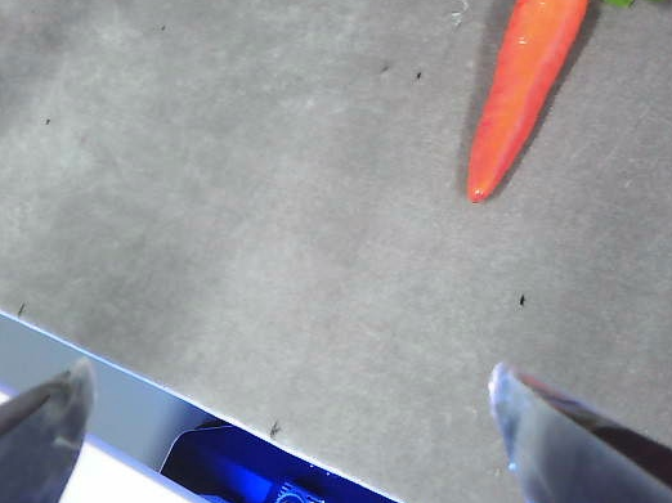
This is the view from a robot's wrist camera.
How much does the wrist need to advance for the fingertips to be even with the carrot located at (525, 77), in centimeters? No need to be exact.
24 cm
How much up-down offset separates the carrot located at (525, 77) from the TCP's approach line in the tool frame, in centimeters? No need to be exact.
5 cm up
How far sideways must you move the gripper to be aligned with the carrot located at (525, 77), in centimeters? No need to be exact.
13 cm to the right
